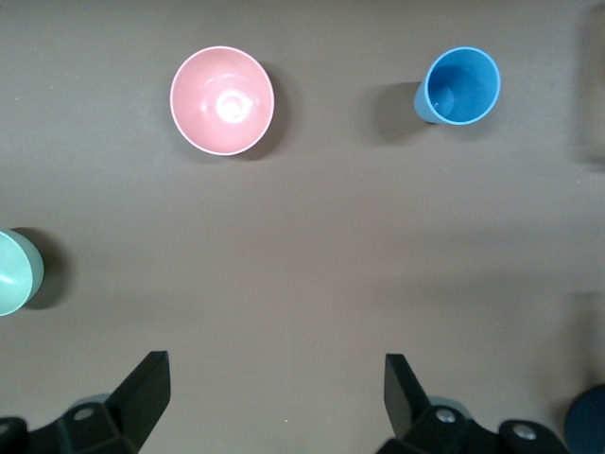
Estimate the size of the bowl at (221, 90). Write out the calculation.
Real size ≈ 13.6 cm
Edge pixels: (222, 46), (222, 154)
Size in pixels = 154 - 46 = 108 px
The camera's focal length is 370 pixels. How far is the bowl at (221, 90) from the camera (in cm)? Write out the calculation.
Depth = focal length × real size / size in pixels = 370 × 13.6 / 108 = 46.6 cm
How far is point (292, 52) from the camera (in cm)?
51.1
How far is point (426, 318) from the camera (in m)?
0.56
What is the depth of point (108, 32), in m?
0.52
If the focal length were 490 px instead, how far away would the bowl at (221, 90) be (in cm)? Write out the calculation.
Depth = focal length × real size / size in pixels = 490 × 13.6 / 108 = 61.7 cm
